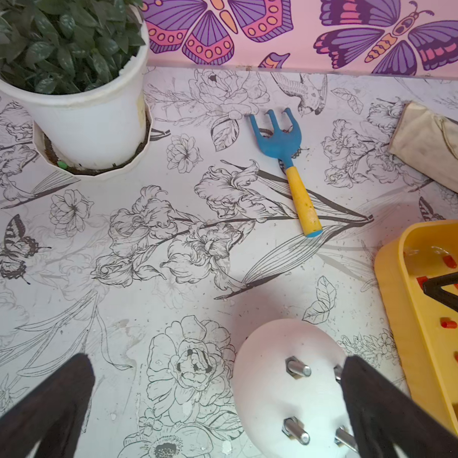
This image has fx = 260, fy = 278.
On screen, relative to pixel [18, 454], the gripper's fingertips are higher.
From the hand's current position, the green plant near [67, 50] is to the left.
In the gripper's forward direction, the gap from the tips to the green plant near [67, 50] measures 8 inches.
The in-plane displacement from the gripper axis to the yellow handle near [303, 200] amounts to 5 inches to the right and 2 inches down.
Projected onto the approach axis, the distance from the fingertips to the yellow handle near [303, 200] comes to 11 inches.
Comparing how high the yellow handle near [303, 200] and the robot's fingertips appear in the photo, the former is higher.
